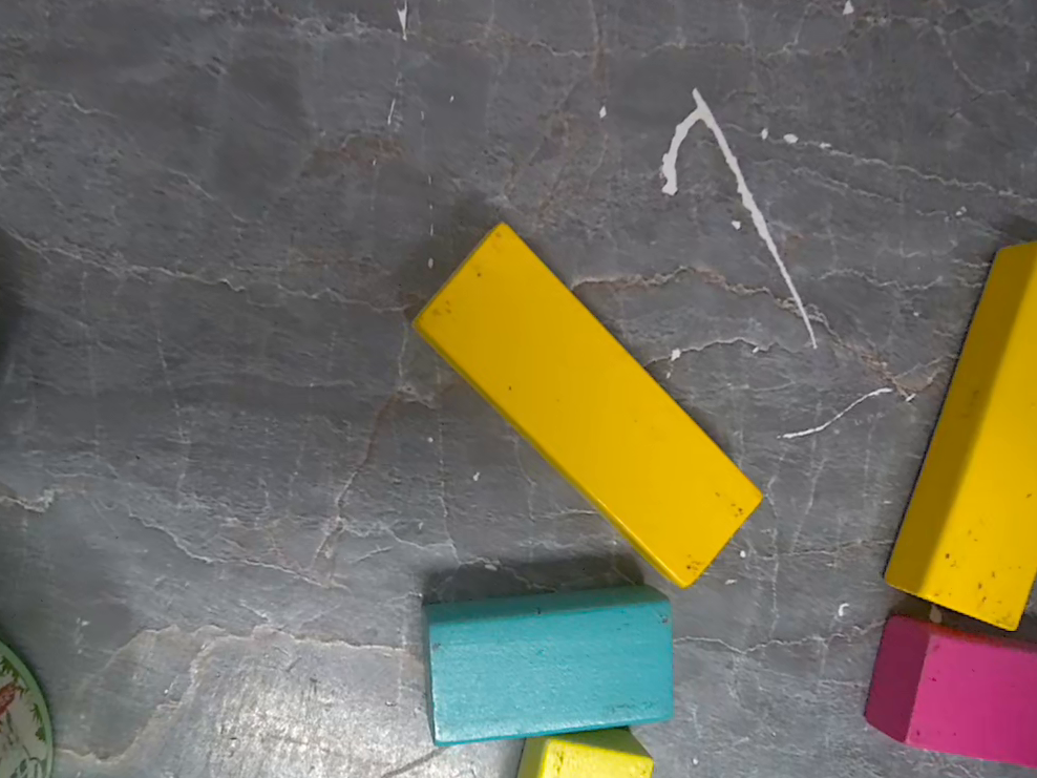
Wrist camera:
0.05 meters of clearance, enough for the yellow bar at (x=510, y=329)? -> yes
From end to end, how long is the teal block? [m] Reply in plain English. -> The longest side of the teal block is approximately 0.060 meters.
What is the longest dimension of the yellow bar at (x=510, y=329)? [m] Reply in plain English. -> End to end, the yellow bar at (x=510, y=329) spans about 0.091 meters.
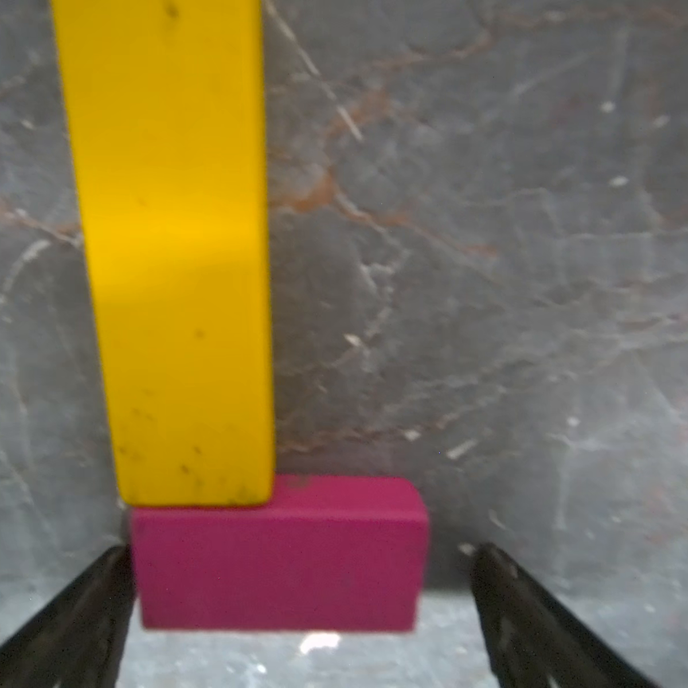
From end to end, how long is the magenta block? [m] Reply in plain English. -> The longest side of the magenta block is approximately 0.060 meters.
